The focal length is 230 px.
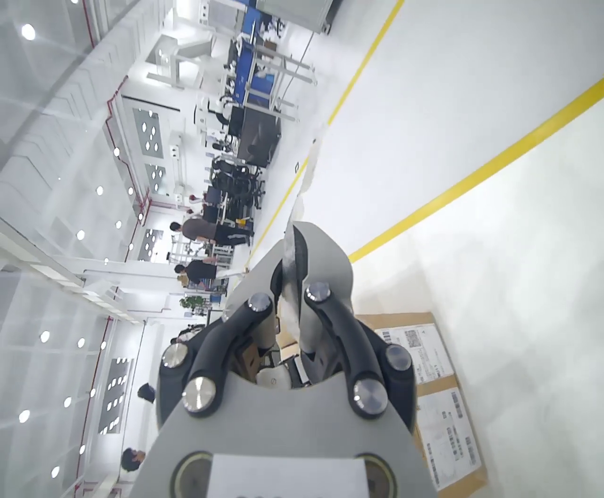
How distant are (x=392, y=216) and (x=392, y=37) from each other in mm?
1267

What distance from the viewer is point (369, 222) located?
148.7cm

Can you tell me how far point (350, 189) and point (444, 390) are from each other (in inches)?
62.86

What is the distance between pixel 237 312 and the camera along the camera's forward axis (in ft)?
0.261

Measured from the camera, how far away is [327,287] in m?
0.085

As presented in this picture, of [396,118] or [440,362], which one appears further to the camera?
[396,118]

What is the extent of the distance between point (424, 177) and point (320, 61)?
234.7 centimetres

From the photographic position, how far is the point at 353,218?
1.672 metres

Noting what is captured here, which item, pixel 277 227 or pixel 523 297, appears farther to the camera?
pixel 277 227

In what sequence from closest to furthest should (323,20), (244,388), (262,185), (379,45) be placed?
(244,388) → (379,45) → (323,20) → (262,185)

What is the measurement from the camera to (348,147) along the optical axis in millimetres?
1841

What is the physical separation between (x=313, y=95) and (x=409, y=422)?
3.172m

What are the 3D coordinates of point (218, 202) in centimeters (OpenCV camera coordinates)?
(-158.1, -79.6, 471.1)

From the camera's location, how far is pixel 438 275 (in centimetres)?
36.1

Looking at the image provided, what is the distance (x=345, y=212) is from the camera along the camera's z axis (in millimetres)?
1777

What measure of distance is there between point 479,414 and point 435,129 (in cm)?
122.9

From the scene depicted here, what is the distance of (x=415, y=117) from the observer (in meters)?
1.208

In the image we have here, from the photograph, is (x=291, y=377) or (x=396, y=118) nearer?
(x=291, y=377)

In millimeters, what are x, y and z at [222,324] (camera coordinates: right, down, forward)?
(-24, 29, 76)

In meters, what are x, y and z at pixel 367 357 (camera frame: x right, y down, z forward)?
(0.021, 0.034, 0.063)

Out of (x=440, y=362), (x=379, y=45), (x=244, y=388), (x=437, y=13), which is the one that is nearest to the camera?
(x=244, y=388)

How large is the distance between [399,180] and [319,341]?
1396 mm

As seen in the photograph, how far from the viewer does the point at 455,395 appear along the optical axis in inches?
11.17
